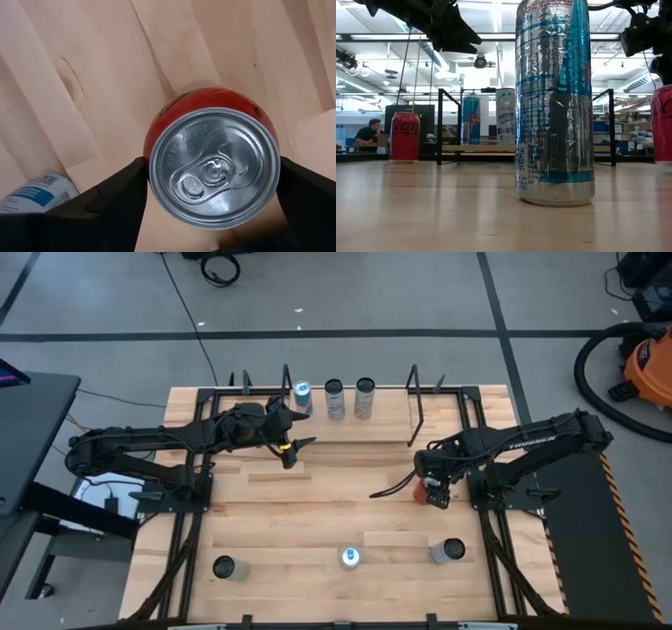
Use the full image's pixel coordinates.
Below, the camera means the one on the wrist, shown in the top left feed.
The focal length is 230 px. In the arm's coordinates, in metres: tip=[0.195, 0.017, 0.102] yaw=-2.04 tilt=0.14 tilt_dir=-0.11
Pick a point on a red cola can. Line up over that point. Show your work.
Red cola can: pixel (212, 164)
Going straight down, the gripper lands at: (215, 166)
Offset right in the picture: about -0.002 m
Offset up in the picture: about 0.006 m
Picture right, in the arm's axes = (cos(yaw), sin(yaw)) = (cos(-2.04), sin(-2.04)) = (-0.452, -0.892)
Picture up, in the arm's axes = (-sin(yaw), cos(yaw)) = (0.892, -0.452)
Move = offset right * picture right + offset up * picture up = -0.002 * (-0.452, -0.892) + 0.006 * (0.892, -0.452) = (0.006, -0.001) m
Goal = tip + move = (0.195, 0.017) + (0.006, -0.001) = (0.201, 0.016) m
Distance to move = sqrt(0.006^2 + (-0.001)^2) = 0.006 m
Lined up already (within 0.02 m)? 0.006 < 0.02, so yes
